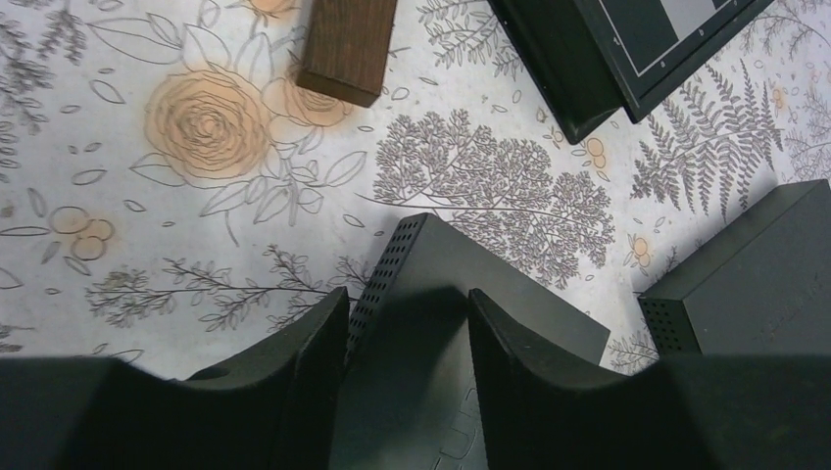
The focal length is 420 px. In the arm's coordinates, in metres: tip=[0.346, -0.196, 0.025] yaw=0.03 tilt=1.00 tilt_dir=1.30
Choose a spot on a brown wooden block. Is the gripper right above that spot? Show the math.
Brown wooden block: pixel (348, 49)
Spot straight below the gripper: (411, 292)
Error right in the image ≈ -0.022 m
Error up in the image ≈ 0.087 m
Image right, in the arm's axes = (cos(yaw), sin(yaw)) = (cos(0.03), sin(0.03)) = (1.000, 0.030)
Image up, in the arm's axes = (-sin(yaw), cos(yaw)) = (-0.030, 1.000)
Move = error right × image right + error up × image up = -0.022 × (1.000, 0.030) + 0.087 × (-0.030, 1.000) = (-0.025, 0.086) m
New position = tip + move = (0.346, -0.196) + (-0.025, 0.086) = (0.321, -0.110) m
Distance to move = √((-0.025)² + 0.086²) = 0.090 m
Lined up (within 0.02 m)? 0.090 ≥ 0.02, so no
